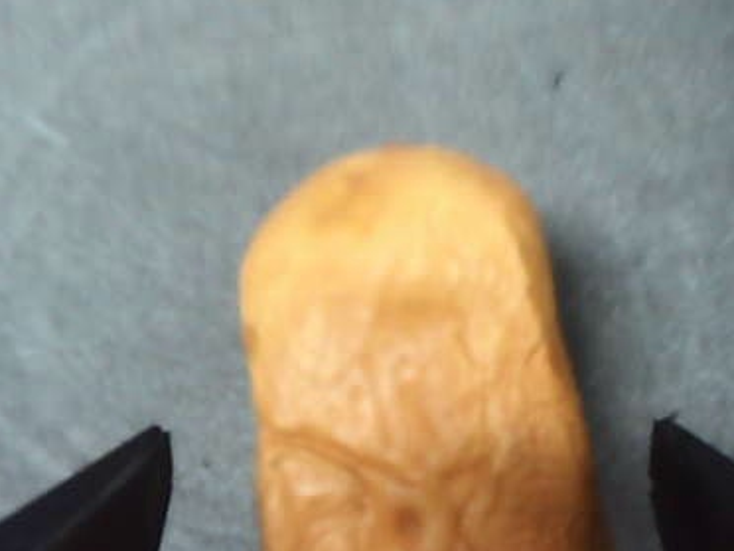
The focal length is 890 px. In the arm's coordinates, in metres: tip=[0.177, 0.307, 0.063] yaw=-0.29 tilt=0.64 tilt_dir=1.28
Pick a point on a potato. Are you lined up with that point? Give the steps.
Potato: pixel (427, 441)
Where the gripper would land, going straight down: (417, 454)
Gap right in the image ~ 0.001 m
Gap up in the image ~ 0.000 m
Image right, in the arm's axes = (cos(yaw), sin(yaw)) = (cos(-0.29), sin(-0.29)) = (0.958, -0.286)
Image up, in the arm's axes = (-sin(yaw), cos(yaw)) = (0.286, 0.958)
Move = gap right * image right + gap up * image up = 0.001 * (0.958, -0.286) + 0.000 * (0.286, 0.958) = (0.001, 0.000) m
New position = tip + move = (0.177, 0.307) + (0.001, 0.000) = (0.178, 0.307) m
Length of the move = sqrt(0.001**2 + 0.000**2) = 0.001 m
Lined up (within 0.02 m)? 0.001 < 0.02, so yes
